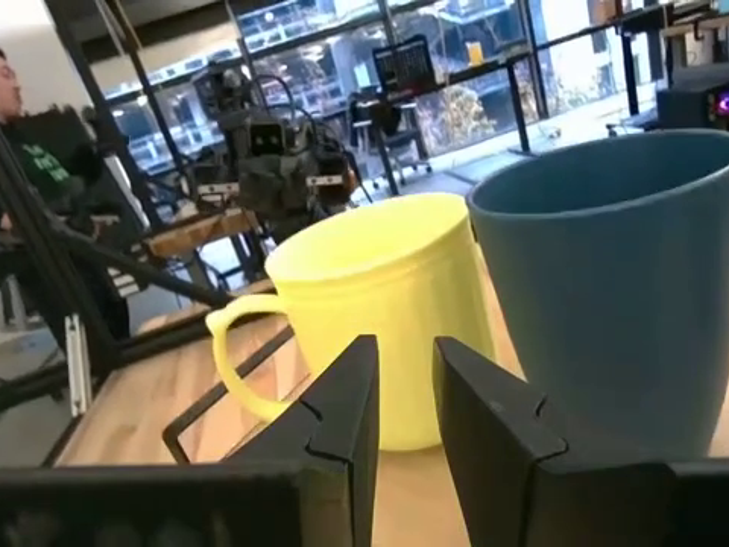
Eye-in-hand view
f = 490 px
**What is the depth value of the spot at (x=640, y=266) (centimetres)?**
12.2

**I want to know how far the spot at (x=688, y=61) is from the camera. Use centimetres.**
365.2

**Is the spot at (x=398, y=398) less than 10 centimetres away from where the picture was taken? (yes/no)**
No

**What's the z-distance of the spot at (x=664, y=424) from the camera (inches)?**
5.9

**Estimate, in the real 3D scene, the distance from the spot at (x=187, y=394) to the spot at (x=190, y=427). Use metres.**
0.090

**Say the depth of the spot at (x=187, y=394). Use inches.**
25.4

